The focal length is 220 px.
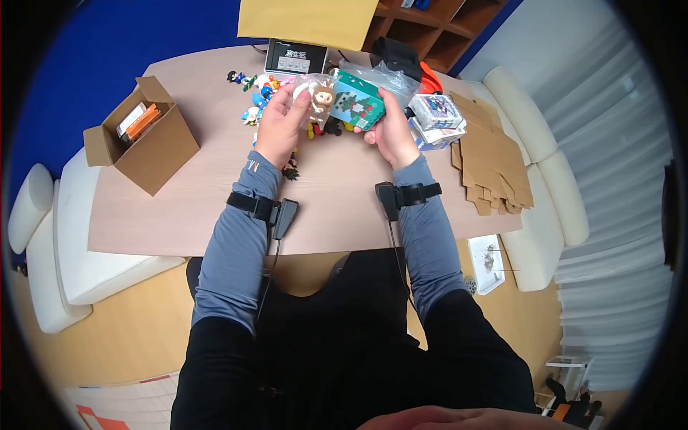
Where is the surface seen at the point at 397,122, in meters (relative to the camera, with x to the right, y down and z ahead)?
(0.091, -0.154, 0.336)

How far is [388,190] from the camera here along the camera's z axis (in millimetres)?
382

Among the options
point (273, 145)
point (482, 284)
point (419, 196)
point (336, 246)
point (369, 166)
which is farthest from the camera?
point (482, 284)

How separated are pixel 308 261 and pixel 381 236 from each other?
824 millimetres

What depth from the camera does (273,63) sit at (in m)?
0.45

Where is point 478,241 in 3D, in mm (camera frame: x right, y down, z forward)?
(1029, 200, 1435)

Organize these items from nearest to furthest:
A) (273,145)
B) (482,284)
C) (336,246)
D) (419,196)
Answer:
(273,145)
(419,196)
(336,246)
(482,284)

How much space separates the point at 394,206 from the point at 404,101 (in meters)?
0.32

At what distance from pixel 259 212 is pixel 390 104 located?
0.904 ft

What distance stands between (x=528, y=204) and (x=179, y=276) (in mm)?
1596

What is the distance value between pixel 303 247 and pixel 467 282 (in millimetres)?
1413

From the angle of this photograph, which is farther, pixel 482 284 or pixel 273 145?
pixel 482 284

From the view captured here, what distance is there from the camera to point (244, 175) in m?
0.31

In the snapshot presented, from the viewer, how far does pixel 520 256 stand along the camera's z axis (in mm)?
1450

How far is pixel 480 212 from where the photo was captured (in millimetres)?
537

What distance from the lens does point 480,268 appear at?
1.39 m

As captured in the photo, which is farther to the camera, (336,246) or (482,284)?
(482,284)

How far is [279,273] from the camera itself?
3.643 feet

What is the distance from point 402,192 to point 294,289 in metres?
1.11

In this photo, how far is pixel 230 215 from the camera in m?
0.30

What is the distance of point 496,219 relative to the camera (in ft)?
1.86

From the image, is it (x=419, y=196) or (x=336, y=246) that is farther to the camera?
(x=336, y=246)

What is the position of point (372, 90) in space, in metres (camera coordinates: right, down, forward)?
(0.051, -0.217, 0.338)
